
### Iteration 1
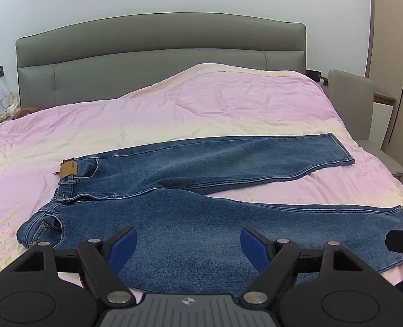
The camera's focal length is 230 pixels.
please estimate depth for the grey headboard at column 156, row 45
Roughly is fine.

The camera is 1206 mm from the grey headboard at column 156, row 45.


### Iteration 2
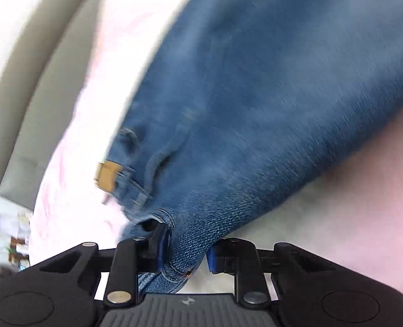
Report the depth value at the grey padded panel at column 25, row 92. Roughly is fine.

The depth is 870 mm.

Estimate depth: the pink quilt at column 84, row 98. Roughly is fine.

About 693 mm.

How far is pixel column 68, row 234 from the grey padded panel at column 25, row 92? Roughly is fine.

About 894 mm.

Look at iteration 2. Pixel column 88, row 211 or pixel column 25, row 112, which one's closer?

Pixel column 88, row 211 is nearer.

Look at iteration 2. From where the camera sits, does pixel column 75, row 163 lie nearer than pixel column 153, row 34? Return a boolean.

false

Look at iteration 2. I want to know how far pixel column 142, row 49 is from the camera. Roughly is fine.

474 mm or so.

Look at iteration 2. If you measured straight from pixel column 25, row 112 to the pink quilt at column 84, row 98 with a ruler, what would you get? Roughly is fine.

approx 541 mm

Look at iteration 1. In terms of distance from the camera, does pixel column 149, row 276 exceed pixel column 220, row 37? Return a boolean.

false

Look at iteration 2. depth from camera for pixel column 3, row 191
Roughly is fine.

968 mm or so.

